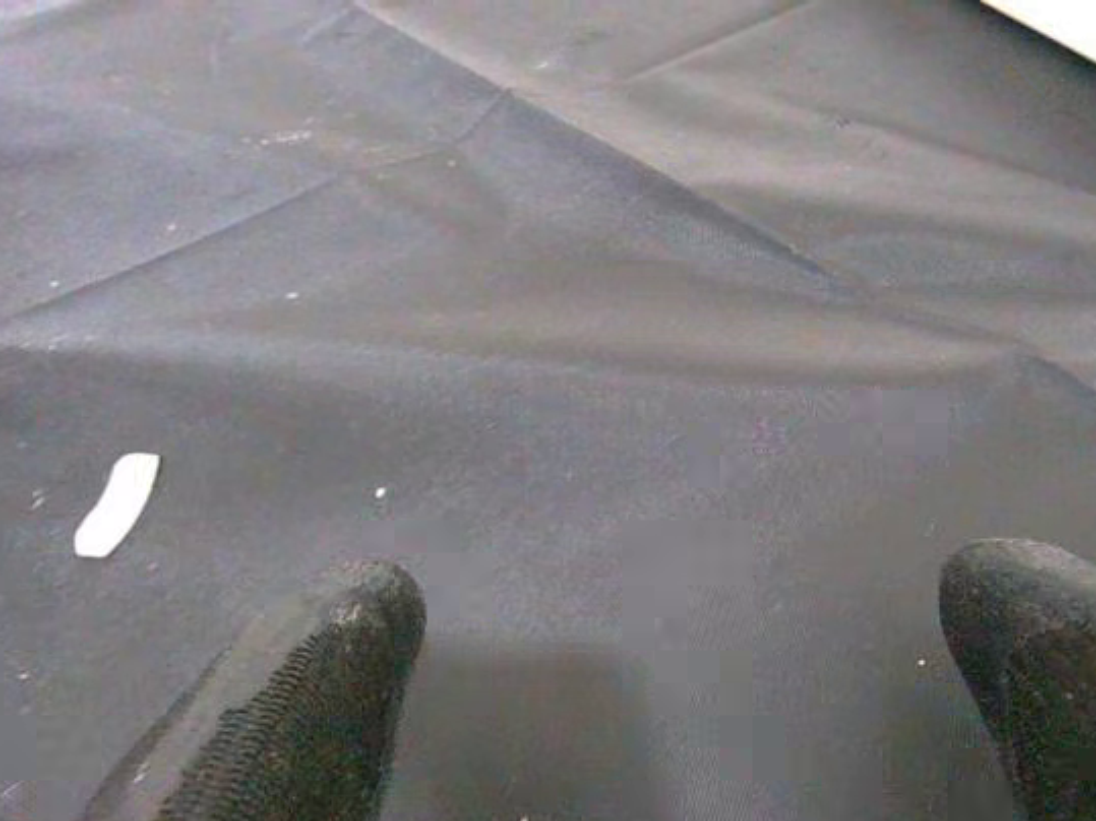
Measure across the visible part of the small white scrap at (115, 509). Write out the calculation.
True size: about 2.1 cm
Edge pixels: (89, 557), (147, 454)
Apparent size = sqrt((147 - 89)^2 + (557 - 454)^2) = 118 px
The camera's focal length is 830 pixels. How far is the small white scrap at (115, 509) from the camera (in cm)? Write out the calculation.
Distance = focal length * true size / apparent size = 830 * 2.1 / 118 = 14.8 cm
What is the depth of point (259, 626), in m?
0.076
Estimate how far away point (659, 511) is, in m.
0.144
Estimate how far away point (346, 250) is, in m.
0.189
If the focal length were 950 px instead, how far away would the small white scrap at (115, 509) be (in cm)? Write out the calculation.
Distance = focal length * true size / apparent size = 950 * 2.1 / 118 = 16.9 cm
